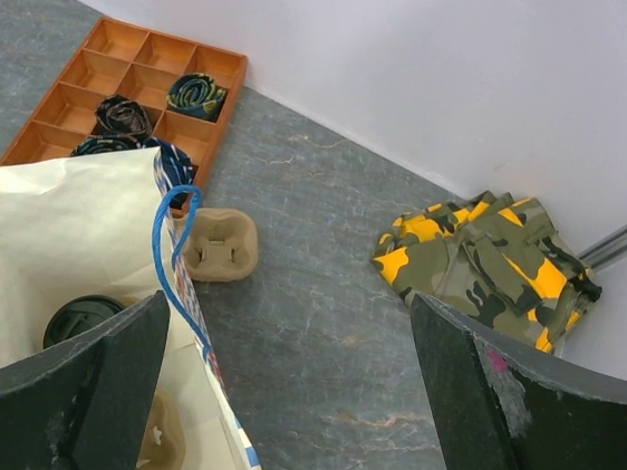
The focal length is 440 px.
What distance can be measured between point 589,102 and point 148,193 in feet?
1.816

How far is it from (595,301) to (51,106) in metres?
0.884

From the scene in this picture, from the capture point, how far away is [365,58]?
67.0 centimetres

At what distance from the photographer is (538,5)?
1.710 feet

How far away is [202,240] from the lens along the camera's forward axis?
60.2cm

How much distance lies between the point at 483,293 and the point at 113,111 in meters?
0.593

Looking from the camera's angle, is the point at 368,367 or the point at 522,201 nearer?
the point at 368,367

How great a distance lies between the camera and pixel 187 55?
76.8 cm

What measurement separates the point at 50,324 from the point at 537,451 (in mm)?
447

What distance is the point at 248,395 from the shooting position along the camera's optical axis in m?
0.533

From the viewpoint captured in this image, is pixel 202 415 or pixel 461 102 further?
pixel 461 102

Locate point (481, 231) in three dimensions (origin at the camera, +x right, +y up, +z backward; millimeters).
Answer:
(260, 5, -689)

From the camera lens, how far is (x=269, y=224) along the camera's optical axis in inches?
25.98

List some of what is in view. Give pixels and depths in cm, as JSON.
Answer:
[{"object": "takeout coffee", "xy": [83, 318], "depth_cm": 41.1}, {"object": "cup carrier", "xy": [219, 242], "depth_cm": 61.4}, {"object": "paper bag", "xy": [40, 231], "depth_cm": 37.8}]

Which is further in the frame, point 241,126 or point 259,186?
point 241,126

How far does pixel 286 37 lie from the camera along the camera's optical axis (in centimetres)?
70.1

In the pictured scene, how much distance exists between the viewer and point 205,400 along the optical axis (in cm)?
52.0

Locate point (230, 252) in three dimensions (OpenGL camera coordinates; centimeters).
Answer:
(-11.7, -2.5, -60.8)
